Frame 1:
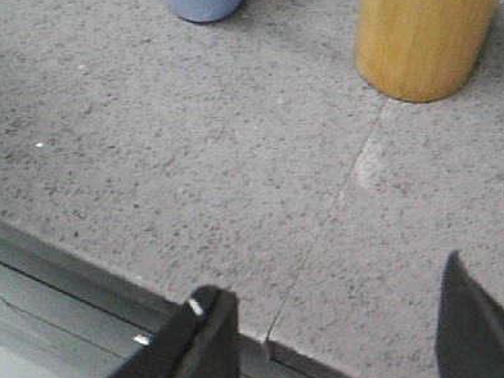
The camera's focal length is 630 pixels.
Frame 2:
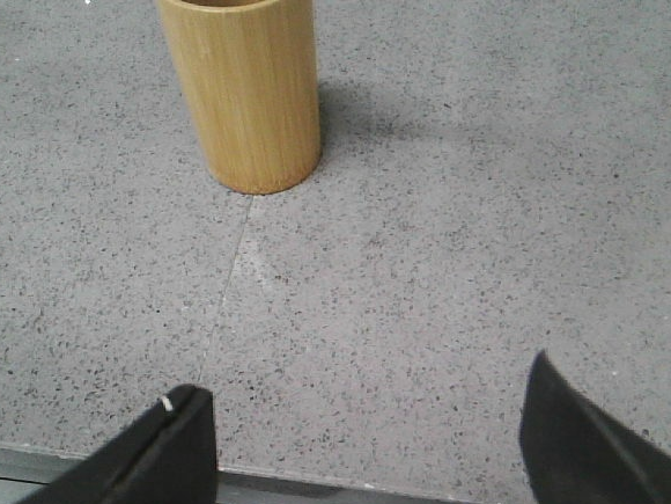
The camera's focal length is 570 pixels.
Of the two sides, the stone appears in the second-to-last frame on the right.
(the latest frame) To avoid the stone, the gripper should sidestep right.
